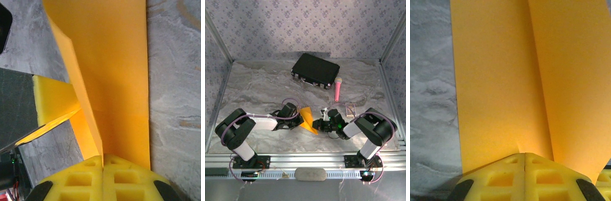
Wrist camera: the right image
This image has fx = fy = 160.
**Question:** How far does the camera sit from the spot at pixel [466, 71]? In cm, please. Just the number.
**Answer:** 6.2

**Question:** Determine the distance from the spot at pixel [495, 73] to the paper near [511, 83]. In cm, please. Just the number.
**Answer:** 1.0

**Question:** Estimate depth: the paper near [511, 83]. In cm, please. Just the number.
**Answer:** 7.5

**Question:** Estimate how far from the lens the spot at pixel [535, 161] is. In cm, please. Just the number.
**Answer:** 8.0

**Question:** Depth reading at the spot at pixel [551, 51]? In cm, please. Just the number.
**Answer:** 7.7

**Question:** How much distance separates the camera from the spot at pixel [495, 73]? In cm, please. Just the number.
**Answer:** 6.9

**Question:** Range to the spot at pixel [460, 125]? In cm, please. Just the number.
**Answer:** 6.6

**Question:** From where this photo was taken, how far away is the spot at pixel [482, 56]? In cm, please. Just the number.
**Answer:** 6.4

